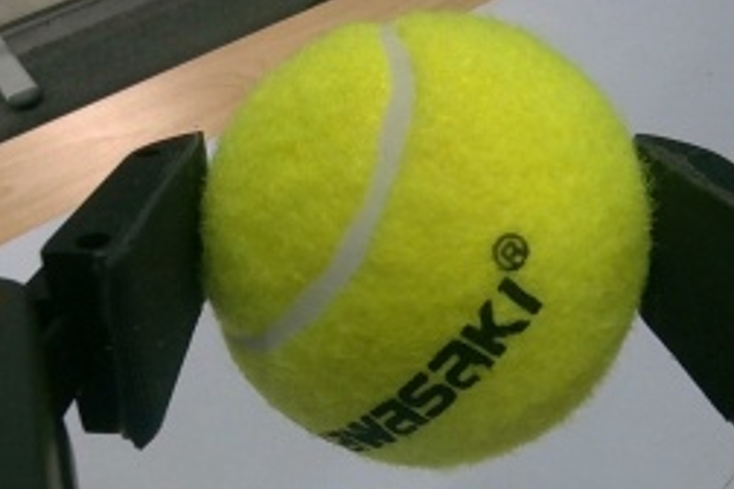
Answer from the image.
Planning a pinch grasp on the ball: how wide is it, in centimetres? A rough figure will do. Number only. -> 7
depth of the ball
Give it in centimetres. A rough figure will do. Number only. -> 8
